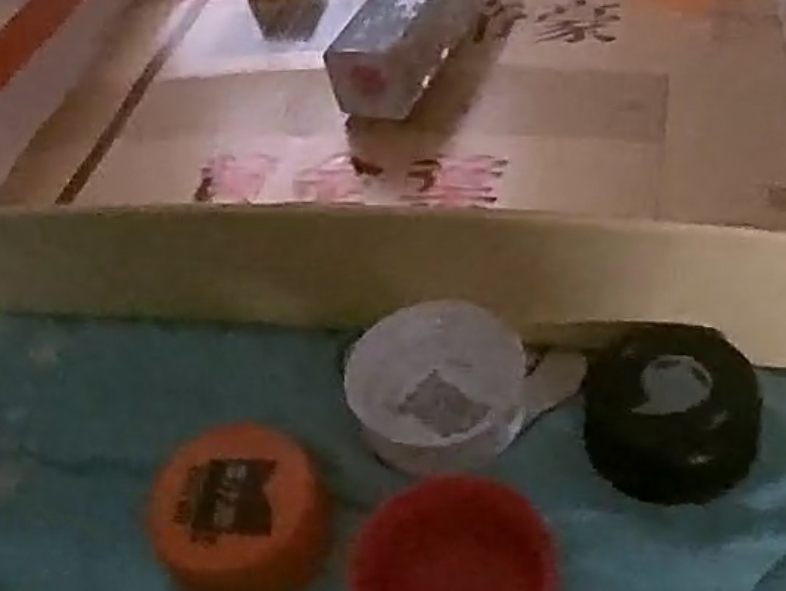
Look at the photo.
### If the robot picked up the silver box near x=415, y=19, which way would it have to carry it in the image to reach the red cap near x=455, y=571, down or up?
down

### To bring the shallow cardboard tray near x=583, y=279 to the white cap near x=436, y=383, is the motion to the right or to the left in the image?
left

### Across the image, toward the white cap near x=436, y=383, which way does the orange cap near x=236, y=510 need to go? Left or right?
right

